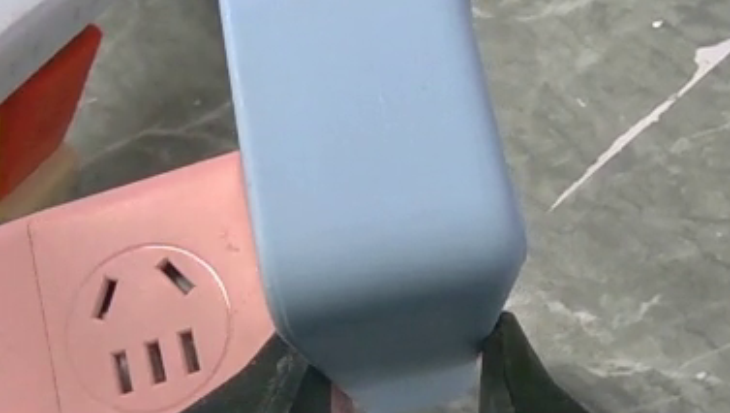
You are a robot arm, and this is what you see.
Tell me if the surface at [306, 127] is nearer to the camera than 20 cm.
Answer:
yes
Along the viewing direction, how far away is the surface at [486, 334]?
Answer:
11.7 cm
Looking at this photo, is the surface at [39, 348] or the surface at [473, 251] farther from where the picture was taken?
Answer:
the surface at [39, 348]
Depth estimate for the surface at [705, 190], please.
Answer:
30.4 cm
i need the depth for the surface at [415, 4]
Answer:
9.5 cm
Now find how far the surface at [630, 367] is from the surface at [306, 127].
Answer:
23.8 cm
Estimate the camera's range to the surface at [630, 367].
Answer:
29.5 cm
